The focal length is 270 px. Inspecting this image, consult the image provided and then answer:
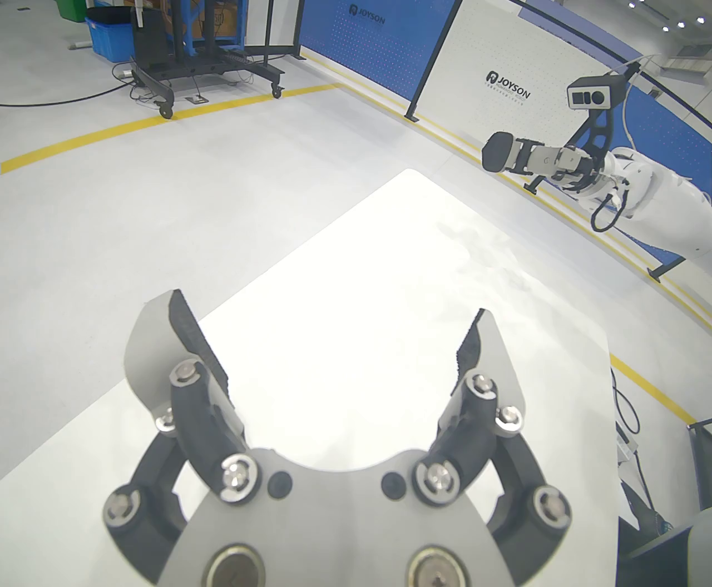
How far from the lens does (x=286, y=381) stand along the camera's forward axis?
287 millimetres

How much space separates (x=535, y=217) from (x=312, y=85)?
241.6 centimetres

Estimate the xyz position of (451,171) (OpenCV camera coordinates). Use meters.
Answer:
(0.970, -1.107, 2.282)

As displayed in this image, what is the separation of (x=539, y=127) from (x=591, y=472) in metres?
2.911

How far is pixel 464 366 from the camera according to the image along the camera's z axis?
0.101 meters

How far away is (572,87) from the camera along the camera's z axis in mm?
336

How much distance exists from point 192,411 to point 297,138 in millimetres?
2131

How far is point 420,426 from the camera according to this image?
30.7cm

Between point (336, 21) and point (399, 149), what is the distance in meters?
1.676

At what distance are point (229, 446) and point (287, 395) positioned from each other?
0.225m

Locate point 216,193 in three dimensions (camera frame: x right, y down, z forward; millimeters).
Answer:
(-618, -526, 1310)

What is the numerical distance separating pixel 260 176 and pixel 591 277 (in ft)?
8.281

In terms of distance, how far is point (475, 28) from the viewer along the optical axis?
2.029 metres

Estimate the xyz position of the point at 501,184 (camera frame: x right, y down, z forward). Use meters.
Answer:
(1.535, -1.080, 2.468)

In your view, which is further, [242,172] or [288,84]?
[288,84]

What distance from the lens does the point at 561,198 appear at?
2478 millimetres

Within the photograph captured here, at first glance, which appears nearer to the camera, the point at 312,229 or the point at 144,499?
the point at 144,499

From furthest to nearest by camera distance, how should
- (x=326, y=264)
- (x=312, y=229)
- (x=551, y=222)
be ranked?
1. (x=551, y=222)
2. (x=312, y=229)
3. (x=326, y=264)

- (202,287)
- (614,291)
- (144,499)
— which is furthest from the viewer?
(614,291)

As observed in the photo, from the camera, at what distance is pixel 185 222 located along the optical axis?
115.1 centimetres

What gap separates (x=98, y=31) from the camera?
5.493ft

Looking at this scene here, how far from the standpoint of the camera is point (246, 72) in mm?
2263
